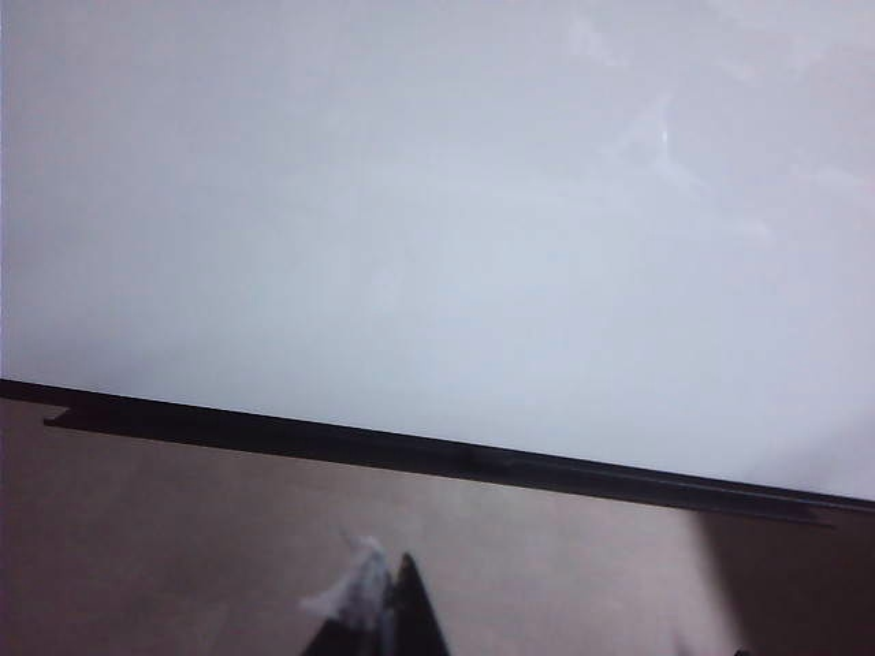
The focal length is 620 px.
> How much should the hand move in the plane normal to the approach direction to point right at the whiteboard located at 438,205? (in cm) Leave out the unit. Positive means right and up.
[-0.1, -4.4]
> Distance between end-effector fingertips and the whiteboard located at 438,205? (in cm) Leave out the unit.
32.6
